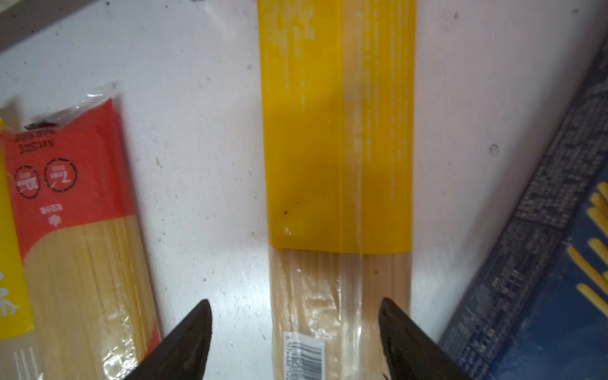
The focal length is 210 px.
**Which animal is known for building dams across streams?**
The beaver

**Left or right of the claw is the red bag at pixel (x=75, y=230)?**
Left.

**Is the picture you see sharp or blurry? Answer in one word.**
Blurry

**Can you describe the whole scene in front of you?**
I see several packages lying on a pale surface, some of which look like long, thin pasta. One with a yellow upper part is near the middle, a red-topped one is to the left, and a dark blue one is at the right edge. My dark gripper fingers show at the bottom.

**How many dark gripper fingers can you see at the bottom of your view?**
Two gripper fingers

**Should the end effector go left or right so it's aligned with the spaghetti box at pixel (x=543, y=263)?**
Right.

